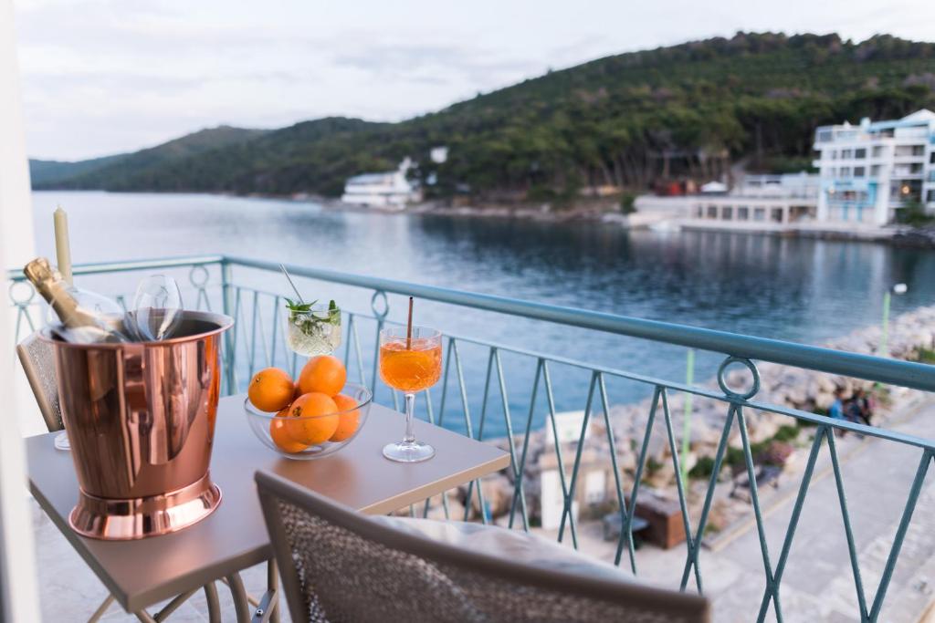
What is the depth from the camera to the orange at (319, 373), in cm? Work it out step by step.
Edges: (298, 377), (346, 377)
Physical span parallel to the image plane: about 8.5 cm
Span in the image = 346 - 298 = 48 px
Focal length: about 690 px
Distance = focal length * physical span / span in the image = 690 * 8.5 / 48 = 122.2 cm
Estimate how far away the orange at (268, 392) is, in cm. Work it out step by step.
Edges: (247, 389), (295, 389)
Physical span parallel to the image plane: about 8.4 cm
Span in the image = 295 - 247 = 48 px
Distance = focal length * physical span / span in the image = 690 * 8.4 / 48 = 120.8 cm
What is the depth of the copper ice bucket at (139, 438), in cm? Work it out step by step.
Edges: (183, 310), (182, 529)
Physical span parallel to the image plane: about 28.4 cm
Span in the image = sqrt((183 - 182)^2 + (529 - 310)^2) = 219 px
Distance = focal length * physical span / span in the image = 690 * 28.4 / 219 = 89.5 cm
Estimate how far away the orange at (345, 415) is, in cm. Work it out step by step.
Edges: (345, 394), (342, 442)
Physical span parallel to the image plane: about 8.1 cm
Span in the image = sqrt((345 - 342)^2 + (442 - 394)^2) = 48 px
Distance = focal length * physical span / span in the image = 690 * 8.1 / 48 = 116.4 cm
